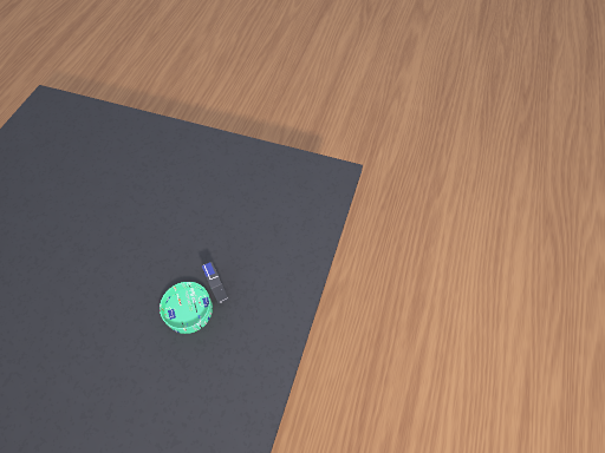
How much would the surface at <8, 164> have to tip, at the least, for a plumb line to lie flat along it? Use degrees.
90
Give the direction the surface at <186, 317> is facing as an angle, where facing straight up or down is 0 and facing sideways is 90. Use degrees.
0
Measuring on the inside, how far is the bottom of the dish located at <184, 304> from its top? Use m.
0.028
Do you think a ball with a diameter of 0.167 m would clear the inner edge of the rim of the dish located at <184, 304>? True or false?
false
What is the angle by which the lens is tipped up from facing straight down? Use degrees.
30
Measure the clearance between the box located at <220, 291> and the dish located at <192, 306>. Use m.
0.011
